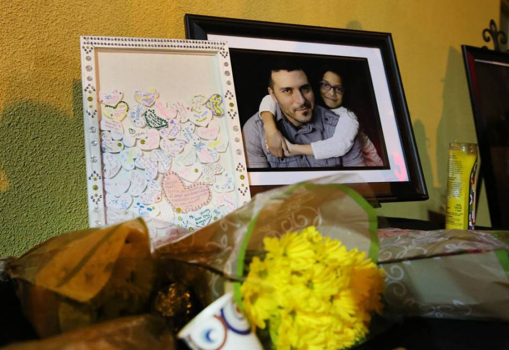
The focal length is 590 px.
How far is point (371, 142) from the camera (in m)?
1.31
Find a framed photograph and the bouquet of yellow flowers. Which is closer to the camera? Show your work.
Framed photograph: pixel (320, 104), depth ≈ 127.8 cm
Bouquet of yellow flowers: pixel (312, 291), depth ≈ 77.0 cm
Depths: 77.0 < 127.8
Closer to the camera: bouquet of yellow flowers
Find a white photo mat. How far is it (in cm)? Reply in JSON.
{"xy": [381, 103], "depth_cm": 134.8}
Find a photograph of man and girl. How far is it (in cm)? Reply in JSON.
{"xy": [307, 112], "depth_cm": 125.7}
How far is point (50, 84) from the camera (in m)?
1.10
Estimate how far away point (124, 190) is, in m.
1.02
